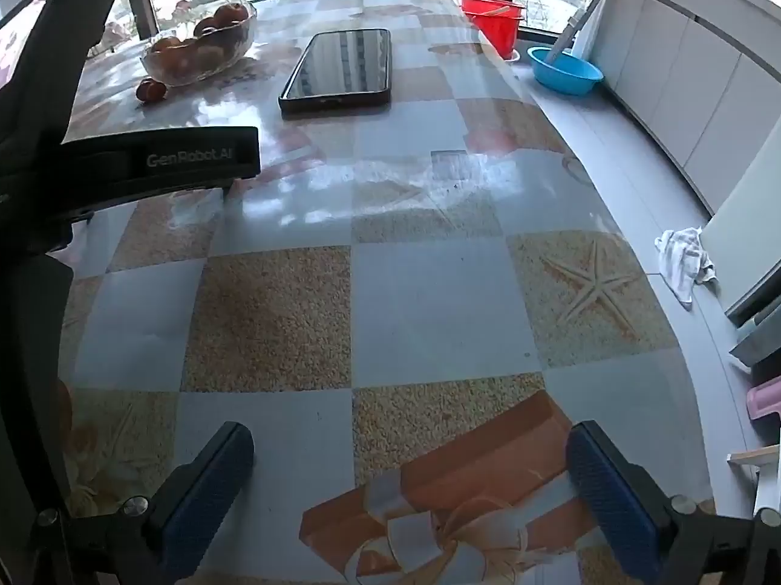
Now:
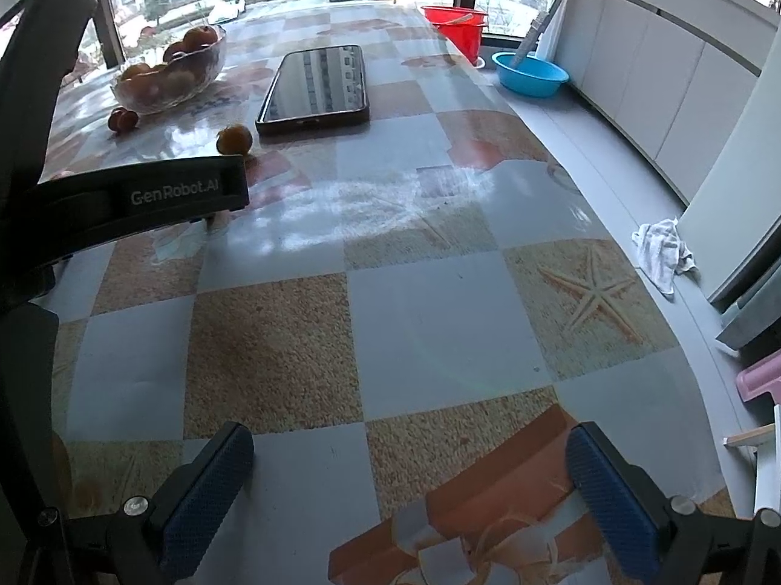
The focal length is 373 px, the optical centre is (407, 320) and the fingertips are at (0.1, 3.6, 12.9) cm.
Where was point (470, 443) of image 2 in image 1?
[452, 420]
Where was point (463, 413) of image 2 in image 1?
[449, 389]
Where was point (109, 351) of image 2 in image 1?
[120, 305]
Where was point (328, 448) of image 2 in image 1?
[314, 412]
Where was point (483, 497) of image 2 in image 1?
[459, 474]
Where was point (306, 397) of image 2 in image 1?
[299, 360]
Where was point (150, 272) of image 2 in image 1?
[167, 235]
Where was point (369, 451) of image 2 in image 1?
[353, 417]
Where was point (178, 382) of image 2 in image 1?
[181, 337]
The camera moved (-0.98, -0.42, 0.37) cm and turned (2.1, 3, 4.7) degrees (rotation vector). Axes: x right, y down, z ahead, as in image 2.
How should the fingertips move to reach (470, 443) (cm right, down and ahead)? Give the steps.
Match in image 1: (452, 420)
Lens distortion: small
Corrected for the turn = (452, 420) rotated by (-2.1, -3, -4.7) degrees = (441, 431)
Parallax in x = 441 − 470 = -29 px
Pixels from centre = 441 − 407 = 34 px
Depth = (focal length × move right − pixels from centre × move ahead) / parallax = (373 × (-0.98) − 34 × 0.37) / (-29) = (-365.54 − 12.58) / (-29) = -378.12 / (-29) = 13.0 cm
Right of the camera ≈ 2.3 cm
Down from the camera ≈ 4.5 cm
From the fingertips = (right, down, depth) − fingertips = (2.3, 4.5, 13.0) − (0.1, 3.6, 12.9) = (2.2, 0.9, 0.1) cm
Between the fingers? maybe
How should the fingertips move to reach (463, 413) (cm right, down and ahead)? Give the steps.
Match in image 1: (449, 389)
Lens distortion: small
Corrected for the turn = (449, 389) rotated by (-2.1, -3, -4.7) degrees = (436, 400)
Parallax in x = 436 − 463 = -27 px
Pixels from centre = 436 − 407 = 29 px
Depth = (focal length × move right − pixels from centre × move ahead) / parallax = (373 × (-0.98) − 29 × 0.37) / (-27) = (-365.54 − 10.73) / (-27) = -376.27 / (-27) = 13.9 cm
Right of the camera = (x − centre x) × depth / focal length = (463 − 407) × 13.9 / 373 = 2.1 cm
Down from the camera = (y − centre y) × depth / focal length = (413 − 320) × 13.9 / 373 = 3.5 cm
From the fingertips = (right, down, depth) − fingertips = (2.1, 3.5, 13.9) − (0.1, 3.6, 12.9) = (2.0, -0.1, 1.0) cm
Between the fingers? maybe
